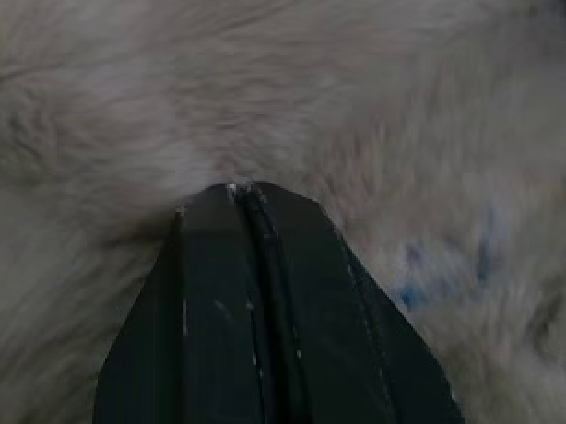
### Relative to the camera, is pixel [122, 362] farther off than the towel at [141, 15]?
no

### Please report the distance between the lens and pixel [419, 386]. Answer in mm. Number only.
68

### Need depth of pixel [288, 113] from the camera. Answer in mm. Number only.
101

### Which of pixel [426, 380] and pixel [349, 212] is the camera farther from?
pixel [349, 212]

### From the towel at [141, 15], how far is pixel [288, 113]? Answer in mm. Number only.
24

